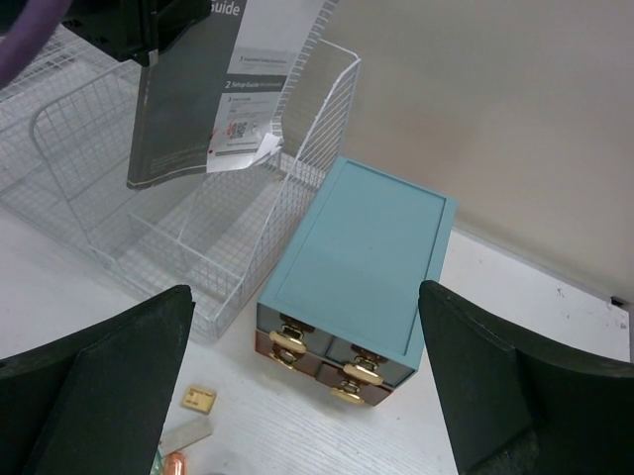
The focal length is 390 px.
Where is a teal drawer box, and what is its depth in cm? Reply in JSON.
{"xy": [338, 304], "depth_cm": 38.2}
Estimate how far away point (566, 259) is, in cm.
63.2
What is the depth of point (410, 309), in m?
0.390
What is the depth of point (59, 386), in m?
0.073
